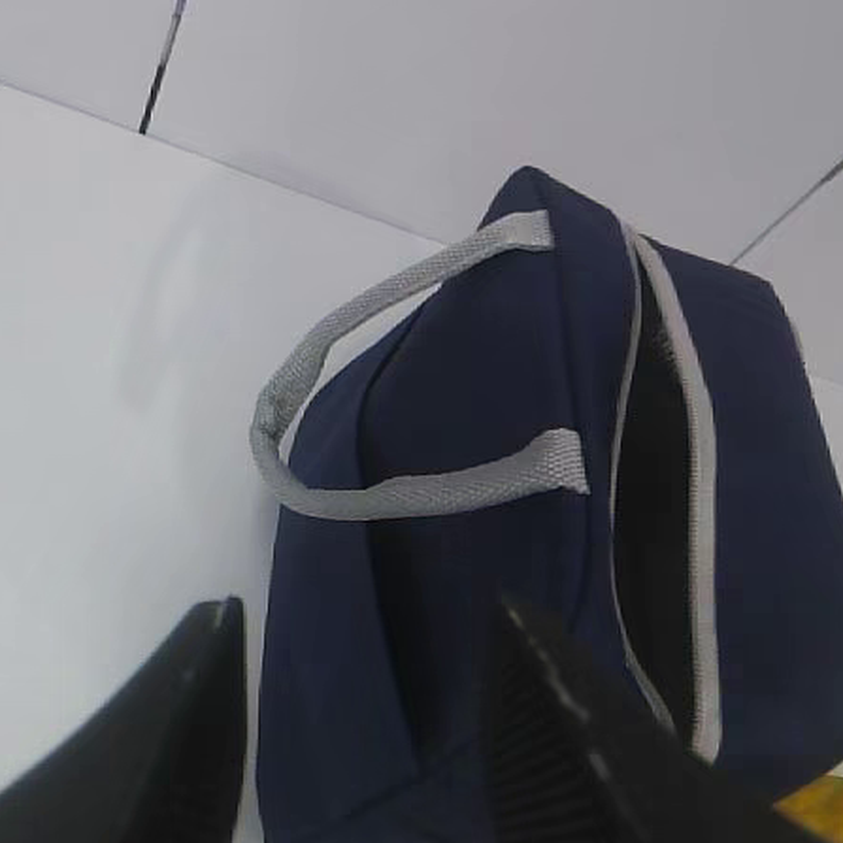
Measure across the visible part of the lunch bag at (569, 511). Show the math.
Real span ≈ 22.9 cm
Edge pixels: (270, 601), (825, 436)
Span in the image = √((825 − 270)² + (601 − 436)²) = 579 px
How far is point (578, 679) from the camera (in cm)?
9.4
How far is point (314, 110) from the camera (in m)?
0.548
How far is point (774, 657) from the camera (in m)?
0.272
